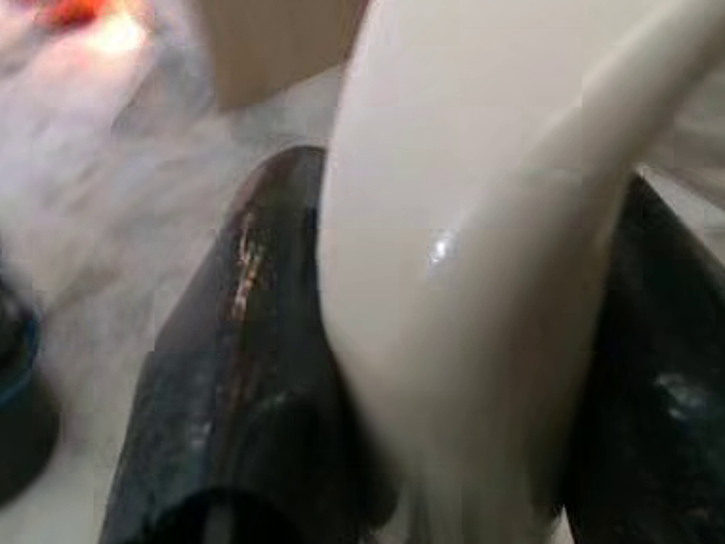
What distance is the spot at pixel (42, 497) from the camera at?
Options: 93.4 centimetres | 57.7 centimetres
93.4 centimetres

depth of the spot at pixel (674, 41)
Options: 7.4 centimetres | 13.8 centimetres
7.4 centimetres

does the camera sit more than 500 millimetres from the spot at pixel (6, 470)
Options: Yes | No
Yes

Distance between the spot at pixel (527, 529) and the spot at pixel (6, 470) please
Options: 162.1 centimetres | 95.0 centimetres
95.0 centimetres

